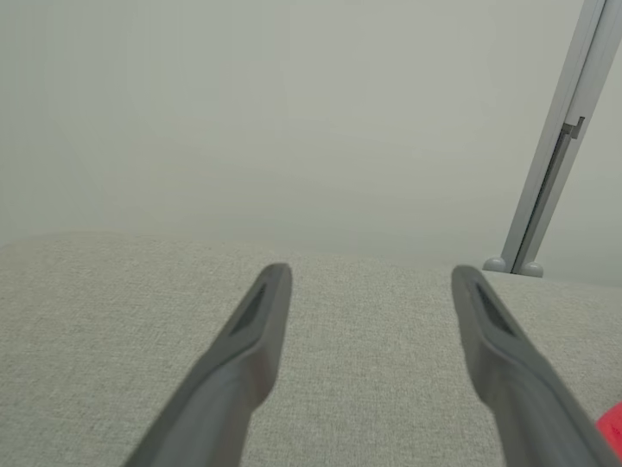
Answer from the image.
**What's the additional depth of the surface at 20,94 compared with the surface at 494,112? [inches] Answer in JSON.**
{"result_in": 4.4}

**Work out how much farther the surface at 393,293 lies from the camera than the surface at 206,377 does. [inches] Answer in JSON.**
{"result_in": 11.9}

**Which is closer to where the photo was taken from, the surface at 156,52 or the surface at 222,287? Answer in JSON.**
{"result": "surface at 222,287"}

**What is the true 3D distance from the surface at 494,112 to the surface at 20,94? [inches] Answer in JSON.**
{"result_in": 28.8}

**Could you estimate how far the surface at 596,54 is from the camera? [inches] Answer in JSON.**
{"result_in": 21.8}

